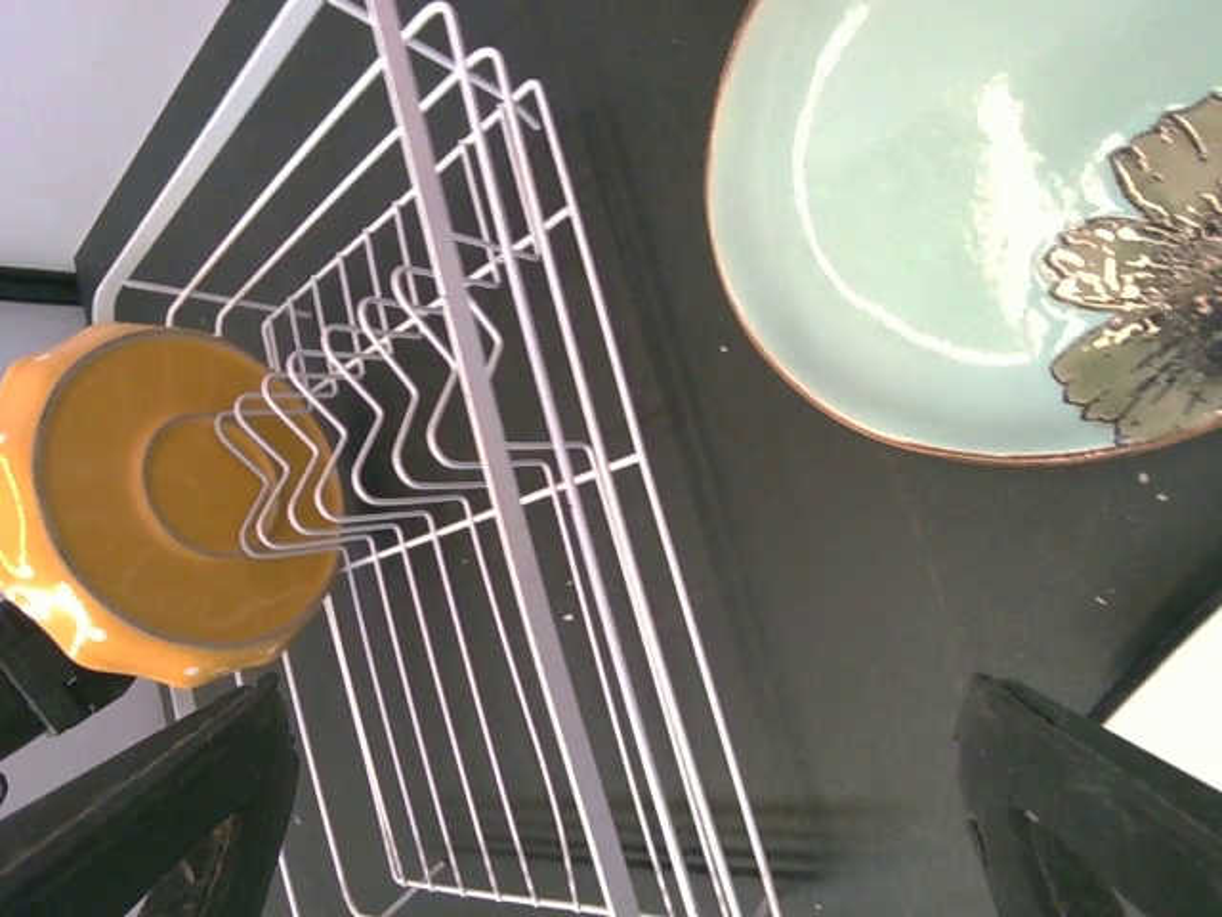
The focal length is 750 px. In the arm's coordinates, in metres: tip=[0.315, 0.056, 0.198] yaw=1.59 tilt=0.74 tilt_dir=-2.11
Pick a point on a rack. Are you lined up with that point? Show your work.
Rack: pixel (510, 721)
Going straight down, the gripper lands at: (982, 520)
Gap right in the picture ≈ -0.230 m
Gap up in the picture ≈ -0.135 m
Picture right, in the arm's axes = (cos(yaw), sin(yaw)) = (cos(1.59), sin(1.59)) = (-0.019, 1.000)
Picture up, in the arm's axes = (-sin(yaw), cos(yaw)) = (-1.000, -0.019)
Move = gap right × picture right + gap up × picture up = -0.230 × (-0.019, 1.000) + (-0.135) × (-1.000, -0.019) = (0.139, -0.227) m
Goal = tip + move = (0.315, 0.056) + (0.139, -0.227) = (0.454, -0.171) m
Length of the move = √(0.139² + (-0.227)²) = 0.266 m
Lined up (within 0.02 m)? 0.266 ≥ 0.02, so no
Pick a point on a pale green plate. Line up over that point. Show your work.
Pale green plate: pixel (965, 211)
Going straight down, the gripper lands at: (982, 520)
Gap right in the picture ≈ -0.006 m
Gap up in the picture ≈ 0.098 m
Picture right, in the arm's axes = (cos(yaw), sin(yaw)) = (cos(1.59), sin(1.59)) = (-0.019, 1.000)
Picture up, in the arm's axes = (-sin(yaw), cos(yaw)) = (-1.000, -0.019)
Move = gap right × picture right + gap up × picture up = -0.006 × (-0.019, 1.000) + 0.098 × (-1.000, -0.019) = (-0.098, -0.008) m
Goal = tip + move = (0.315, 0.056) + (-0.098, -0.008) = (0.217, 0.048) m
Length of the move = √((-0.098)² + (-0.008)²) = 0.098 m
Lined up before moving (within 0.02 m)? 0.098 ≥ 0.02, so no
